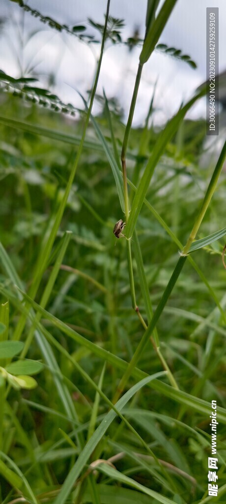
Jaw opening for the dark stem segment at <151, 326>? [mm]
2 mm.
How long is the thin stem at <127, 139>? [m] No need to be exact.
0.07 m.
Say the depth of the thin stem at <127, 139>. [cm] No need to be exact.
19 cm.
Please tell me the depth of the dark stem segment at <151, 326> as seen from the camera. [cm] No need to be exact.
19 cm.
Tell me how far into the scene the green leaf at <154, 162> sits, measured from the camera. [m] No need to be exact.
0.18 m.
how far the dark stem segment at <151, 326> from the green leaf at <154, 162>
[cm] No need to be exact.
7 cm.
